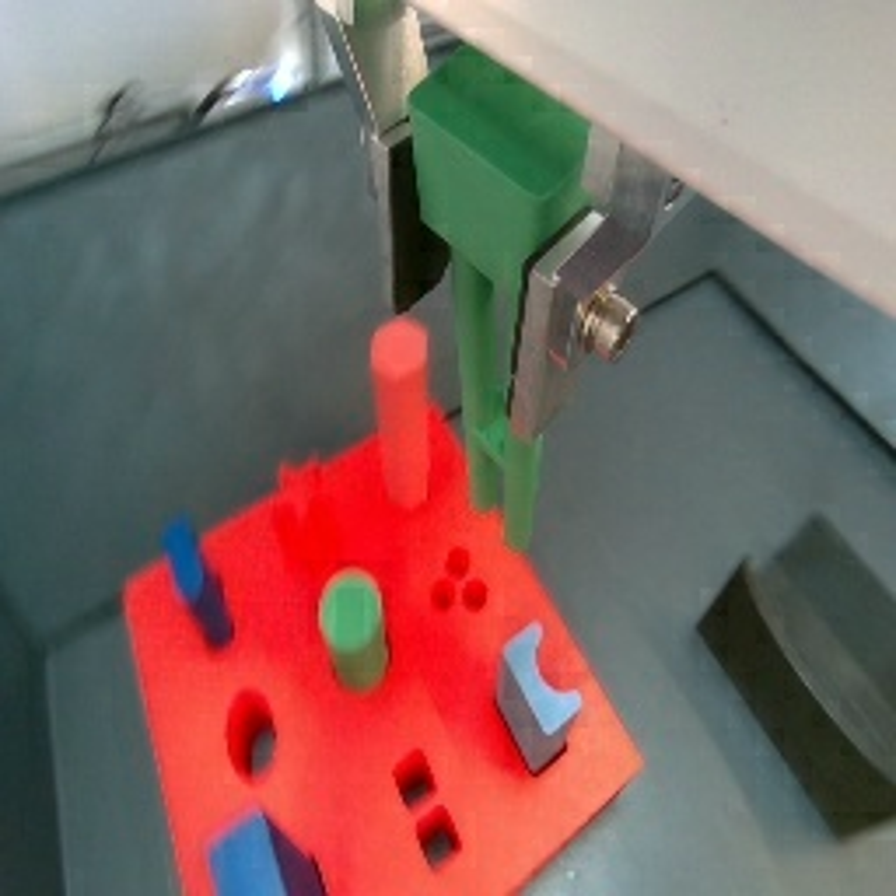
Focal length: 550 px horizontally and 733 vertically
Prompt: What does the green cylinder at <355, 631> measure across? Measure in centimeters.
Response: 3.0 cm

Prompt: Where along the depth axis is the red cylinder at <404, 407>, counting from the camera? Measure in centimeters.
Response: 31.1 cm

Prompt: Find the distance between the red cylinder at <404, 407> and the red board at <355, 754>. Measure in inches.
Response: 5.8 in

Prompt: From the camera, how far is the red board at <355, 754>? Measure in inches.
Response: 11.8 in

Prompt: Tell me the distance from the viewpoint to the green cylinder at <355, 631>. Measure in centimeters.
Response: 28.1 cm

